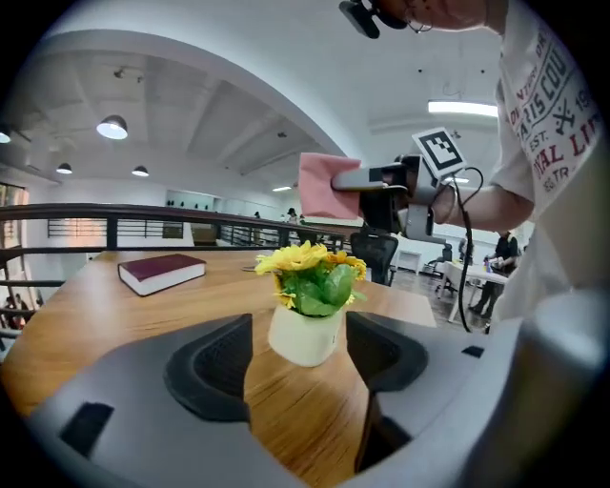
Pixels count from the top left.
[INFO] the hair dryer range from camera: not in view
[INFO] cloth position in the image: (326, 186)
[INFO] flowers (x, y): (308, 262)
